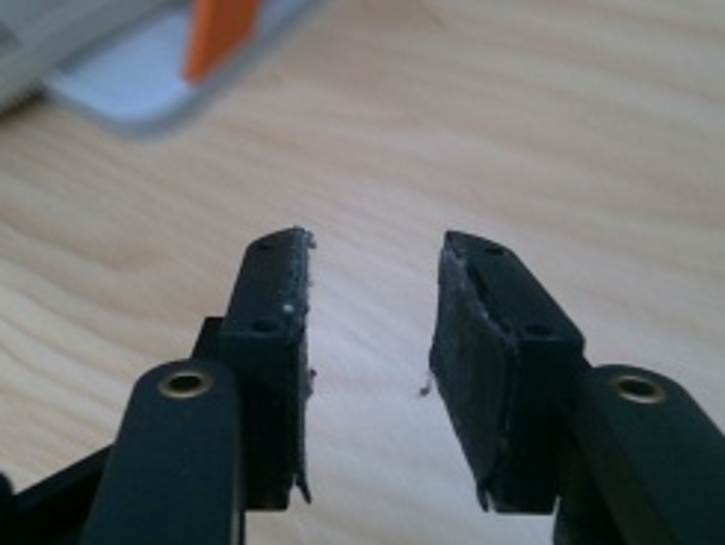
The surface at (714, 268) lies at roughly 20.1 centimeters from the camera.
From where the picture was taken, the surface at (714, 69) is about 25.2 centimeters away.
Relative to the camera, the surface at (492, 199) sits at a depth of 22.4 centimeters.
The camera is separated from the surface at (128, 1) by 27.5 centimeters.
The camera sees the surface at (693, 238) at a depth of 20.9 centimeters.
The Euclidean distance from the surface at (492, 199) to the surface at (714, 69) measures 10.7 centimeters.
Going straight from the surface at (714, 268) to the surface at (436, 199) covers 8.8 centimeters.
